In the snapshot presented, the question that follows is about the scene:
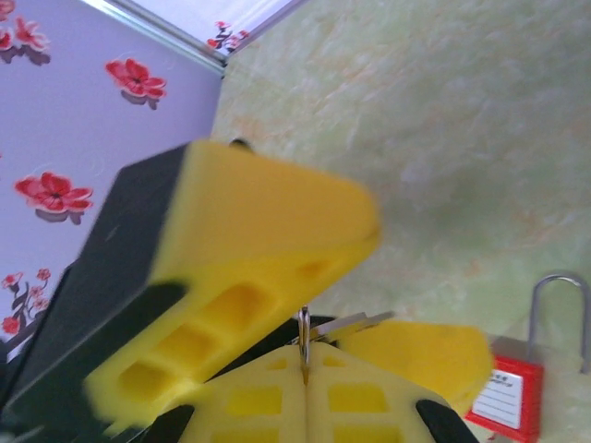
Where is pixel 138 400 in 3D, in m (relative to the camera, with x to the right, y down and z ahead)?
(-0.032, 0.036, 0.071)

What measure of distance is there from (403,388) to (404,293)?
0.840 feet

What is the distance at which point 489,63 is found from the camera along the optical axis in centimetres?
30.0

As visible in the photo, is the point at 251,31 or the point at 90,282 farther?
the point at 251,31

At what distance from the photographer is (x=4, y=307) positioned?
592mm

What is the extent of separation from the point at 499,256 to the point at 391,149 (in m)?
0.149

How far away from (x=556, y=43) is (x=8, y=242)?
77.3 centimetres

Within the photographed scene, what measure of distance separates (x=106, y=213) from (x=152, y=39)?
0.807 metres

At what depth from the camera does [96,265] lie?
0.226 feet

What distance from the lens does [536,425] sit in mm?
216

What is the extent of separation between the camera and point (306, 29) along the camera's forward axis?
0.539 metres

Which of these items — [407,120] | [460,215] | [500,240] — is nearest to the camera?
[500,240]

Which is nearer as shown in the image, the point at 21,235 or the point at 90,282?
the point at 90,282

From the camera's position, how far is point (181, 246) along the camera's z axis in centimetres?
5.5

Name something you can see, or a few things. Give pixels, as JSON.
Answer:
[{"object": "key", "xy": [304, 334]}]

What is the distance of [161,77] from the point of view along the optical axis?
756 mm

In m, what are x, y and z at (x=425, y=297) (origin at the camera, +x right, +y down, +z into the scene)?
(0.105, 0.062, 0.296)

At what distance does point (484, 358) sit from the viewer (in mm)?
120
